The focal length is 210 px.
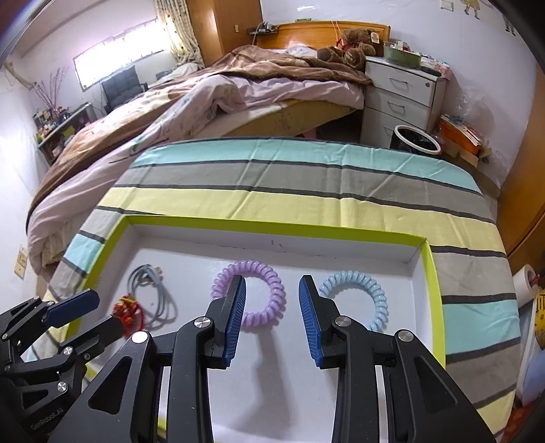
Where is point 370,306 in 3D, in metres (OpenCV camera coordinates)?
(0.071, 0.060, 0.132)

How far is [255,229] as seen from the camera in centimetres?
16.0

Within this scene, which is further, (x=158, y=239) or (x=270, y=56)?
(x=270, y=56)

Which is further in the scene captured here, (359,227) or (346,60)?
(346,60)

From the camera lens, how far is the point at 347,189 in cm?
21.3

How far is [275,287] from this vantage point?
14.5cm

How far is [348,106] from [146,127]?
0.94 meters

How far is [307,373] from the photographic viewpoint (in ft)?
0.35

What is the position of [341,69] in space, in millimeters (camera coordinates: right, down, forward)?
(372, -824, 875)

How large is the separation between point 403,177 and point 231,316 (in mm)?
241

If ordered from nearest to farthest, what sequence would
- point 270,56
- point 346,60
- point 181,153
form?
1. point 181,153
2. point 346,60
3. point 270,56

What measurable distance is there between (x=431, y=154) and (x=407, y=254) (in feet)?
2.85

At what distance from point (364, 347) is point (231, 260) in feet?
0.42

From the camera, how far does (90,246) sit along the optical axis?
19.9 centimetres

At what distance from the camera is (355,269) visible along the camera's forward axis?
15.1 centimetres

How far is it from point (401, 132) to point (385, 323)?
3.308 ft

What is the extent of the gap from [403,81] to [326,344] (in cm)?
114.2

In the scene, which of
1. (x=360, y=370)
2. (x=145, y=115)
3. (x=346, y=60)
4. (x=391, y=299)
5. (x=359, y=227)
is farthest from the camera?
(x=346, y=60)

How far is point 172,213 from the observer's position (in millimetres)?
221

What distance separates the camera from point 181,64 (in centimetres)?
188.4

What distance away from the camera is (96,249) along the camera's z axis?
0.20 m

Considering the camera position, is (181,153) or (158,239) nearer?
(158,239)

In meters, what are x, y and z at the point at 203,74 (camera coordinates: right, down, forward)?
(-0.593, -1.295, 1.447)
